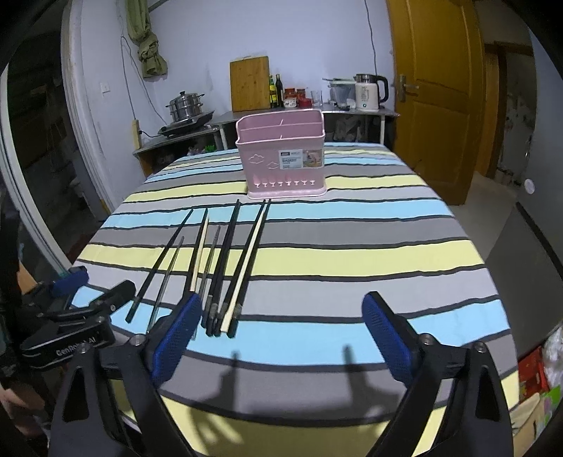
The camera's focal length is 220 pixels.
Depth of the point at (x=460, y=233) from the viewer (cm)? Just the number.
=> 24.1
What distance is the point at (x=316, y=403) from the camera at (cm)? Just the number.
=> 13.4
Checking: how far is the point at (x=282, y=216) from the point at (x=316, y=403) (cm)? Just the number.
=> 25.7
